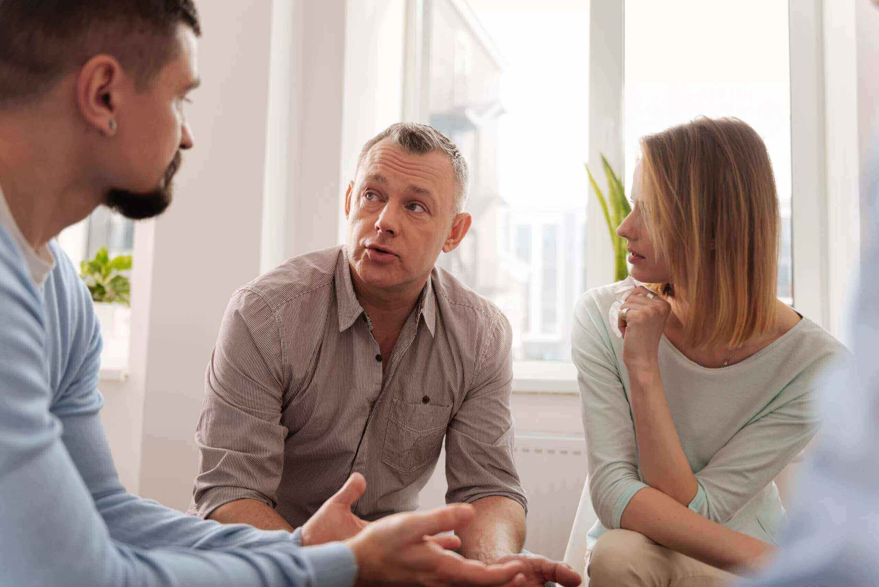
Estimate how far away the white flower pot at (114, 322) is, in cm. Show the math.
Opposite edges: (107, 303), (107, 343)
Physical size ≈ 17.1 cm
Size in the image = 343 - 303 = 40 px
Focal length ≈ 700 px
Distance from the camera = focal length * physical size / size in the image = 700 * 17.1 / 40 = 299.3 cm
